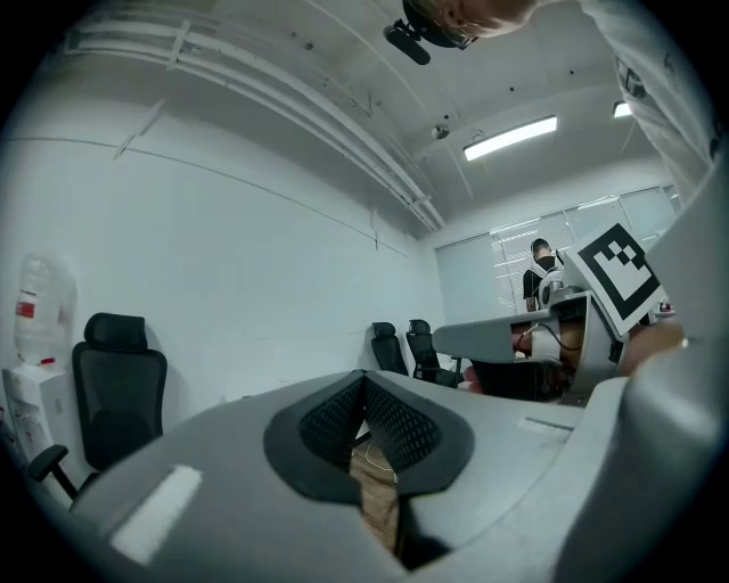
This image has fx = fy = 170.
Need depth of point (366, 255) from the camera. 201 cm
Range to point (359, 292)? 176 cm
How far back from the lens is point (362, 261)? 193 cm
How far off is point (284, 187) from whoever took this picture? 135 cm
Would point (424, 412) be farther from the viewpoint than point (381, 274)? nope
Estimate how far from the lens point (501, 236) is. 239 cm
